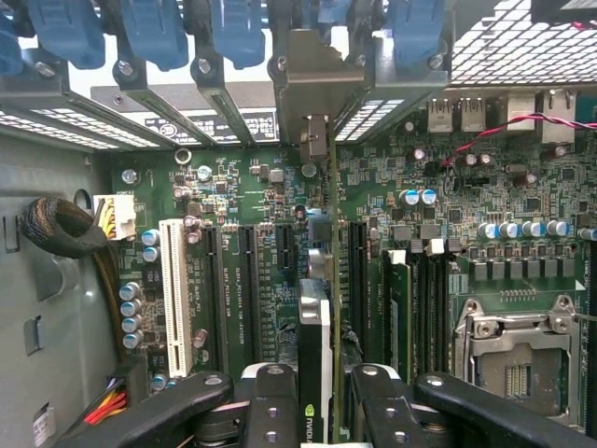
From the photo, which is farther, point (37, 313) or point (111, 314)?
point (111, 314)

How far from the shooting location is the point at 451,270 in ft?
0.697

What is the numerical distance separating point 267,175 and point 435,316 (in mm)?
126

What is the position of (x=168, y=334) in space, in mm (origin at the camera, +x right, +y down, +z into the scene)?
(-70, 58, 198)

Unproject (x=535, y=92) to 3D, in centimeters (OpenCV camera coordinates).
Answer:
(11.6, -6.6, 17.8)

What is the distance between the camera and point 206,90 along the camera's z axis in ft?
0.326

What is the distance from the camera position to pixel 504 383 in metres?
0.216

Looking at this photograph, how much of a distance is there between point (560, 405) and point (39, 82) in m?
0.295

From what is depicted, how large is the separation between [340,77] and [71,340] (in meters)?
0.170

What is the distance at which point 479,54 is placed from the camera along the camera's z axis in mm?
132

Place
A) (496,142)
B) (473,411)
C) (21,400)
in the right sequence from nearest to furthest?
(473,411) → (21,400) → (496,142)

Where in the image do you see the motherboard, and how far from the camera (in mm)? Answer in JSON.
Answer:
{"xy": [522, 214], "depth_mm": 211}

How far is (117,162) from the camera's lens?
20.2 cm

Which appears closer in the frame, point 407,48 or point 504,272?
point 407,48

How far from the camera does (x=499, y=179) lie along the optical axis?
0.209 m

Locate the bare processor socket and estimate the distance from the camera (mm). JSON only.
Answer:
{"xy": [517, 349], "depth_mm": 215}

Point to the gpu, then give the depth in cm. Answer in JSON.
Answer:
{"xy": [315, 327], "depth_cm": 12.7}

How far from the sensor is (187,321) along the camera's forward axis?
0.674 ft

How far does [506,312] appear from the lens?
0.215 meters

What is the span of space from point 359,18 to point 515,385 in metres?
0.224
